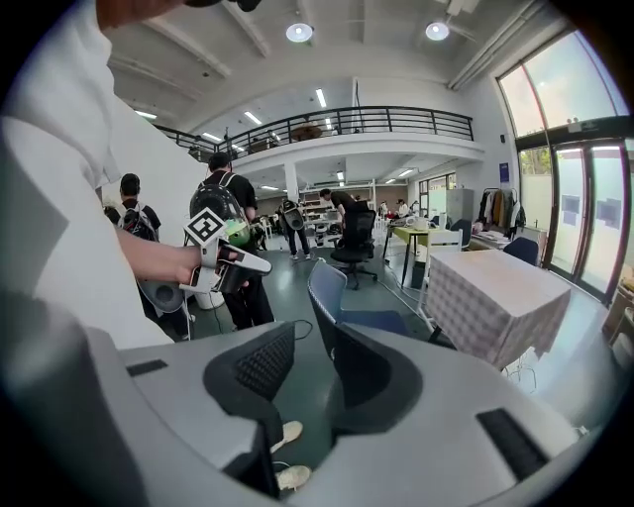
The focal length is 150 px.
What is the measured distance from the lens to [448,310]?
26.00 inches

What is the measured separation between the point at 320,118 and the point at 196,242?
15.827 feet

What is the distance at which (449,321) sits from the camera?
63.9 centimetres

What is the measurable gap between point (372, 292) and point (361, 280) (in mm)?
351

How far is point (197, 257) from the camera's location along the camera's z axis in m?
0.241

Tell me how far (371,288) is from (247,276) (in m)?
1.895

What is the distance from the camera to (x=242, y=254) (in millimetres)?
292

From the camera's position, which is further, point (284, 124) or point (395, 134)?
point (284, 124)

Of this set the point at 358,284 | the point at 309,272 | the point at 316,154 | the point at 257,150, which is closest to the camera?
the point at 358,284

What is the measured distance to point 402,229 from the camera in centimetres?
188.9

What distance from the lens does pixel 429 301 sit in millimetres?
886

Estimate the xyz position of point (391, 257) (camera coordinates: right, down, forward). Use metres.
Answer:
(1.564, 0.131, 2.905)

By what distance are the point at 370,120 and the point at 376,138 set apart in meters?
0.698

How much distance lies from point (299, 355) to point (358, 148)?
3.971 m

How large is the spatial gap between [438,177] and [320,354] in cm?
718.8

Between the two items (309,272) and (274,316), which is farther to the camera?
(309,272)

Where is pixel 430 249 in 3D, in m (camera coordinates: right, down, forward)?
(1.000, -0.023, 1.128)

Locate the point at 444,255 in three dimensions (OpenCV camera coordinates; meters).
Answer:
(0.839, 0.028, 0.807)

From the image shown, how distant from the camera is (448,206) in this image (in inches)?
156.12

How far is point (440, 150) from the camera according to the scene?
8.736ft

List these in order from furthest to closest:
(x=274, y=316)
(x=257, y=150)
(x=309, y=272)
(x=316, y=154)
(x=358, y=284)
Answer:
1. (x=257, y=150)
2. (x=316, y=154)
3. (x=309, y=272)
4. (x=358, y=284)
5. (x=274, y=316)

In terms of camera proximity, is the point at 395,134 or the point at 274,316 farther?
the point at 395,134

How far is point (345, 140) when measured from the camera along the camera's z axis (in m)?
2.948
